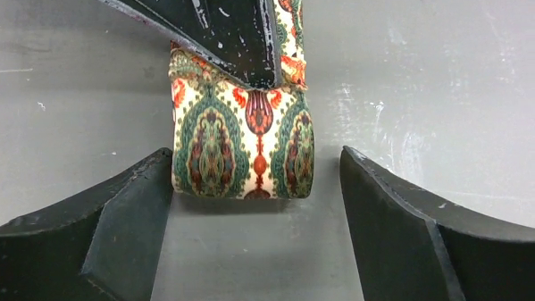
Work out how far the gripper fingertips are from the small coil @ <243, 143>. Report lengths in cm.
It measures 2.9 centimeters.
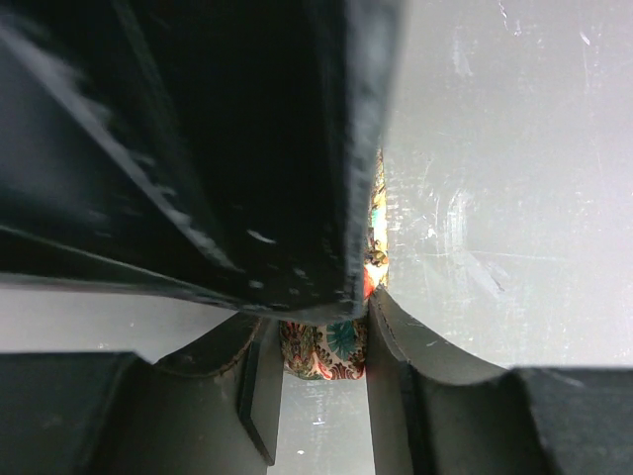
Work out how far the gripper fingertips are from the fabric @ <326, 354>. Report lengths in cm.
It measures 3.0 centimeters.
